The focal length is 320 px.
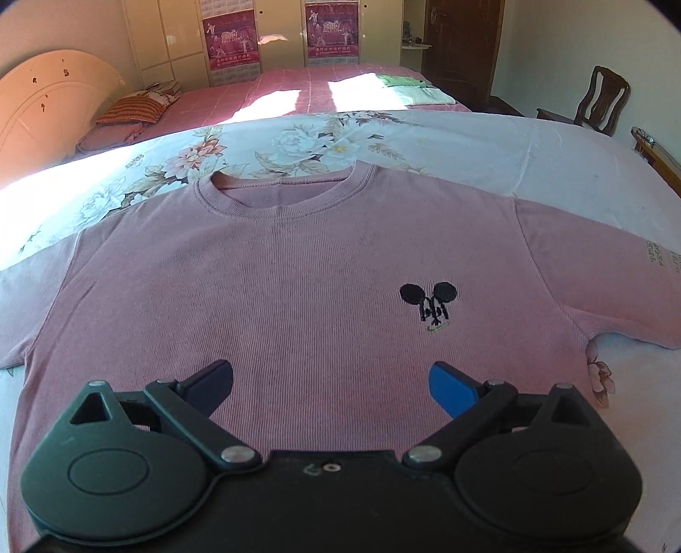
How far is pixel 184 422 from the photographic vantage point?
7.0cm

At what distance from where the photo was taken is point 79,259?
0.283 metres

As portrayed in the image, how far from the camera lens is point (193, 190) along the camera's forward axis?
32.9cm

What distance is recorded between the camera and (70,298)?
25.0 cm

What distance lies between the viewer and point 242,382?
20.2 cm

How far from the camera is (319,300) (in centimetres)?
24.2

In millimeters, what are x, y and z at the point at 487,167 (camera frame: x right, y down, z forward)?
(201, -158, 358)

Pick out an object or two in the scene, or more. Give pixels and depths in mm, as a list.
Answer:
- small black mouse-ear logo (430,304): 235 mm
- striped pillow (132,109): 1277 mm
- pink ribbed sweater (298,272): 259 mm
- pink bed (307,89): 1281 mm
- white floral sheet (490,149): 389 mm

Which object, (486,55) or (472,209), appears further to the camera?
(486,55)

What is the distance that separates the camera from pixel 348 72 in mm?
1494

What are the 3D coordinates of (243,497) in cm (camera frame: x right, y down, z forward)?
(-1.6, 3.8, 4.7)

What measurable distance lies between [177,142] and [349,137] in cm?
28.2

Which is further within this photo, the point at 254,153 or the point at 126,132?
the point at 126,132

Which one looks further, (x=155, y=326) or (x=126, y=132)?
(x=126, y=132)

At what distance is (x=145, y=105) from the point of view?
1.318 m

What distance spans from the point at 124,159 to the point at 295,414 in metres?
0.513

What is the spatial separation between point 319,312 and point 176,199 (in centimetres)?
23.1

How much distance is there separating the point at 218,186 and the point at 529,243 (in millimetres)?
339
